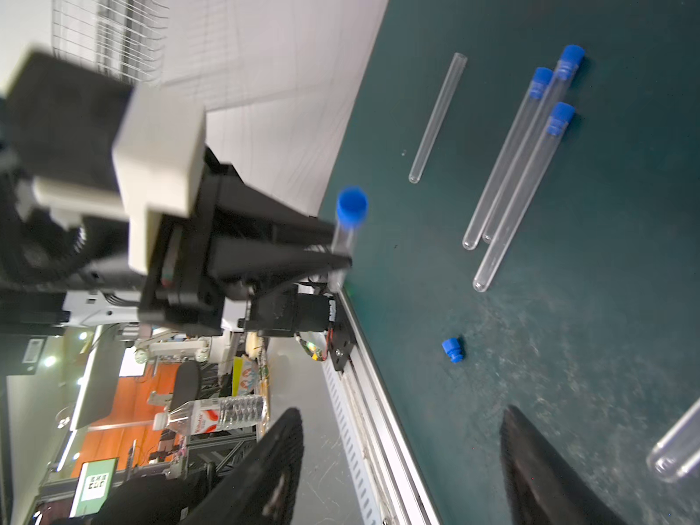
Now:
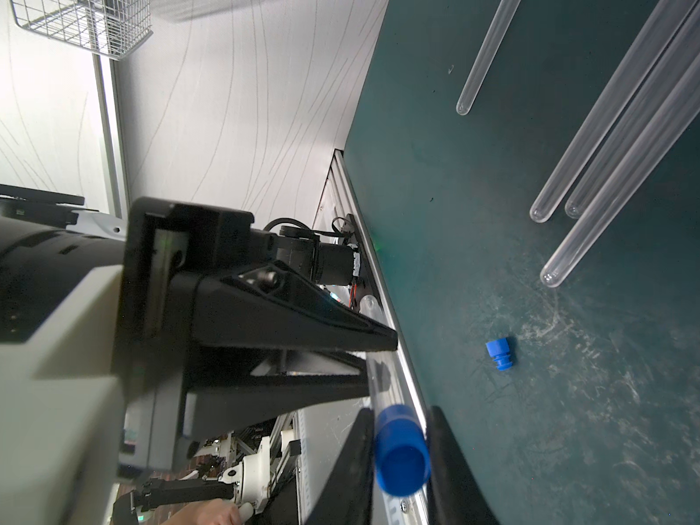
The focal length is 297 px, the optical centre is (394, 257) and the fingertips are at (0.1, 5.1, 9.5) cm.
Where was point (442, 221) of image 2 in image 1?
[403, 261]
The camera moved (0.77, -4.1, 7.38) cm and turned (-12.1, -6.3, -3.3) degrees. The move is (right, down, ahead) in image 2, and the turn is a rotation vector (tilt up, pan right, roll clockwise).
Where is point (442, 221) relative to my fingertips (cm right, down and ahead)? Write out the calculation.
In image 1: (403, 261)
Lens distortion: small, but non-square pixels can throw off triangulation
Depth ≈ 31.2 cm
Right of the camera ≈ 4.9 cm
Down from the camera ≈ -3.5 cm
From the fingertips = (right, down, depth) - fingertips = (4.9, -3.5, 31.2) - (0.1, 5.1, 9.5) = (4.8, -8.6, 21.7) cm
Between the fingers? no
